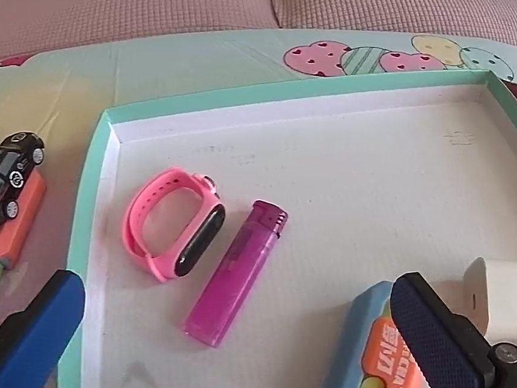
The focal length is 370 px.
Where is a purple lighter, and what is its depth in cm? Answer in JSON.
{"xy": [213, 314], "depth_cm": 16.0}
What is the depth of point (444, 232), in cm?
18.2
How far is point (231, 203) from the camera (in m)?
0.21
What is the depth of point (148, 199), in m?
0.21
